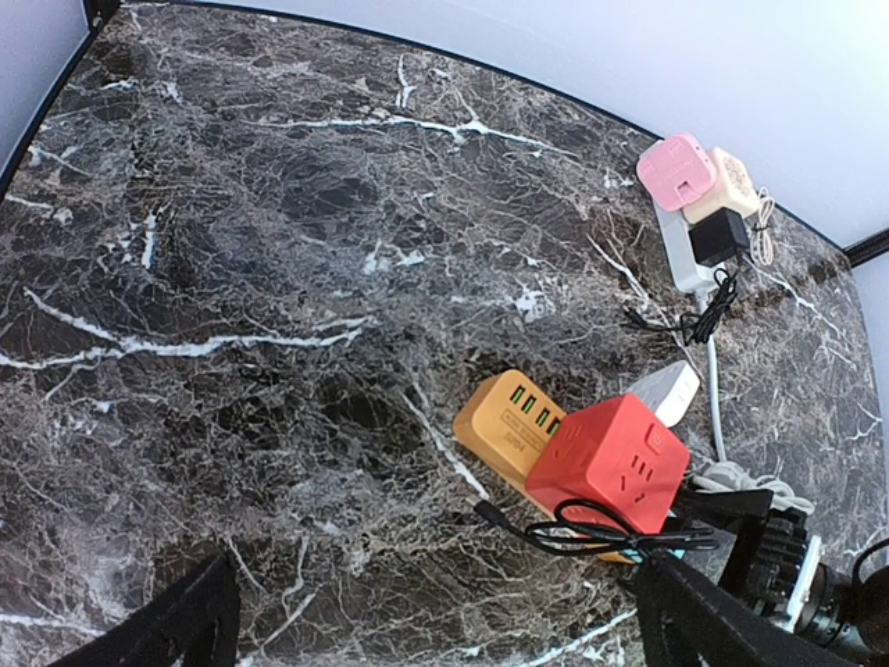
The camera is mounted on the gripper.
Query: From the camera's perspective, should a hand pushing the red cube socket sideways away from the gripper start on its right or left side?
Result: Left.
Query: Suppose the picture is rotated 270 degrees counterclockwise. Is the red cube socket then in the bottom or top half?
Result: Bottom.
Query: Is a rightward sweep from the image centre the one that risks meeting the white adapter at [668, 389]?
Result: Yes.
